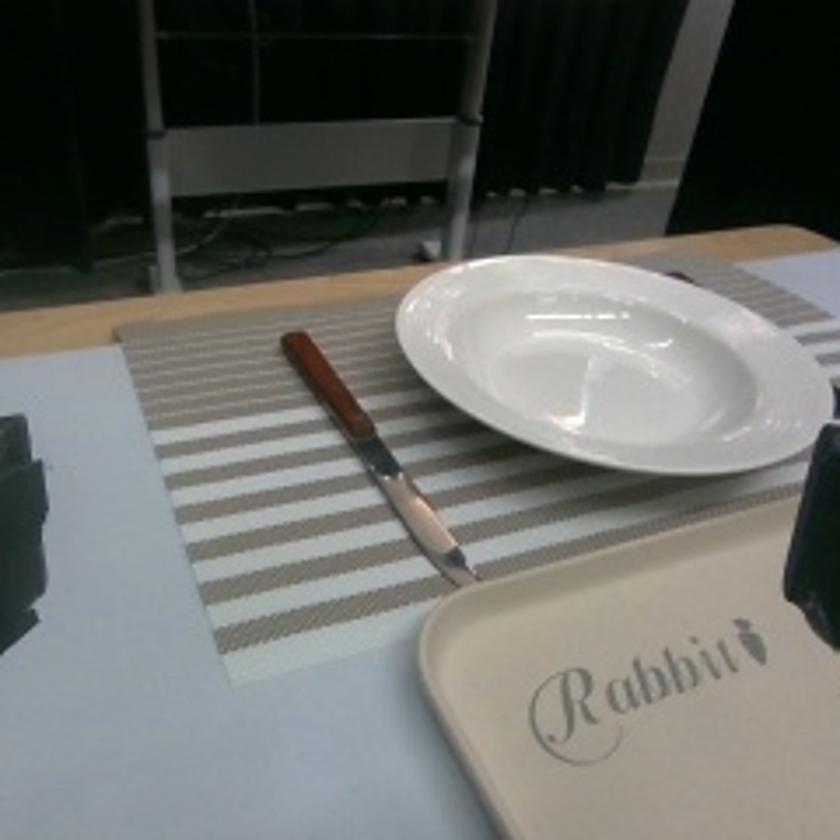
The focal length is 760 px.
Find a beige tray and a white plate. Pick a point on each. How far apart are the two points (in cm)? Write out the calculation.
Beige tray: pixel (649, 719), depth ≈ 24.5 cm
White plate: pixel (614, 358), depth ≈ 42.9 cm
Offset in the image plane ≈ 14.2 cm
Depth offset = 42.9 - 24.5 = 18.4 cm
Total distance = √(offset in the image plane² + depth offset²) = √(14.2² + 18.4²) = 23.2 cm
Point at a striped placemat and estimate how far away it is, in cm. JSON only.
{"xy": [302, 509], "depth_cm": 32.3}
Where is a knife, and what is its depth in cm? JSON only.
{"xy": [376, 453], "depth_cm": 35.0}
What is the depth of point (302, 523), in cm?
31.5
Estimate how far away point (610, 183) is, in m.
2.699
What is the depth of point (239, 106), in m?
2.038
